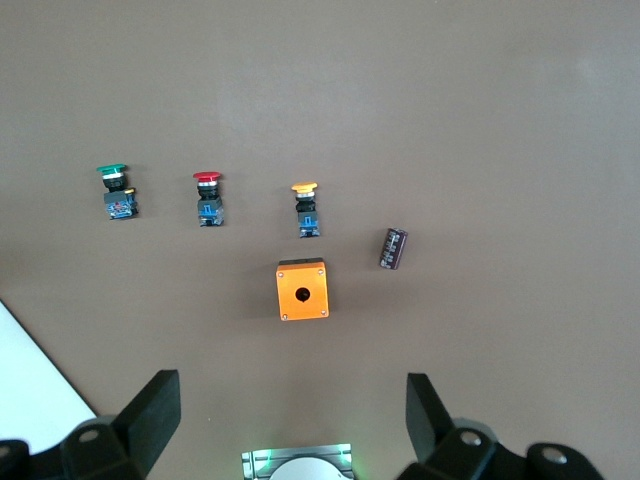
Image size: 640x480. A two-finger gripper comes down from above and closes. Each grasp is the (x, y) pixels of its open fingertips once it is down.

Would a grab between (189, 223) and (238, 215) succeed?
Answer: Yes

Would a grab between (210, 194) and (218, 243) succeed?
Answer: No

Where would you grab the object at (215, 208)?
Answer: [[194, 199], [227, 197]]

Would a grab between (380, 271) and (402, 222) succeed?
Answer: Yes

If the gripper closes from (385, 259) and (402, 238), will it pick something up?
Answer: No

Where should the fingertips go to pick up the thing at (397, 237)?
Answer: [[377, 243], [405, 251]]

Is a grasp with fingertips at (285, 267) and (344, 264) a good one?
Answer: No

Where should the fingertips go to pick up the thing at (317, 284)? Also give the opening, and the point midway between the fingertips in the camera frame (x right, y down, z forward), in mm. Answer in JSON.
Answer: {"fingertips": [[273, 290], [332, 284]], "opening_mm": 90, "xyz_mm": [-30, 71, 598]}

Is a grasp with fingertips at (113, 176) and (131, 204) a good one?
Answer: No

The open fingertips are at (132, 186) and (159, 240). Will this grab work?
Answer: No

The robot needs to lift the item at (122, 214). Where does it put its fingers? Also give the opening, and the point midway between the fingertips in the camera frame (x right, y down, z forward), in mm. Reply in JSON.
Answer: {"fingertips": [[106, 163], [137, 216]], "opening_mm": 90, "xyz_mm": [-303, -78, 582]}

